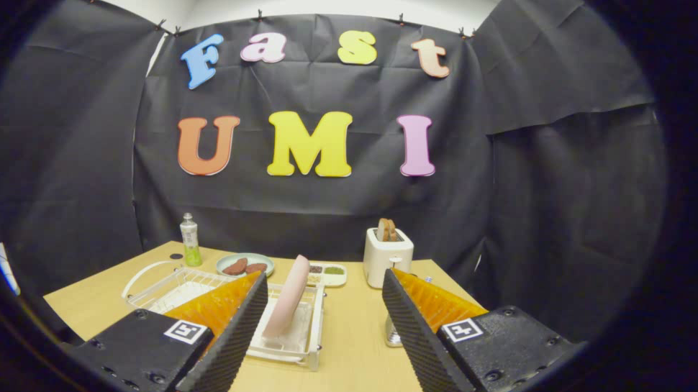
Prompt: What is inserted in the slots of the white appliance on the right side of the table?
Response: Slices of bread are in the slots of the white appliance.

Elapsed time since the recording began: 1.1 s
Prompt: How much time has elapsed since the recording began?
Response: The elapsed time is 1.1 s.

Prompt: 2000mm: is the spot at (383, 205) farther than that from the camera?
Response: No.

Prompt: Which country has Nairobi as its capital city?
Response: Nairobi is the capital city of Kenya.

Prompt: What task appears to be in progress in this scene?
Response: Handling kitchen items with a gripper

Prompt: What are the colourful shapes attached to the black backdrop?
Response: They are large decorative letters.

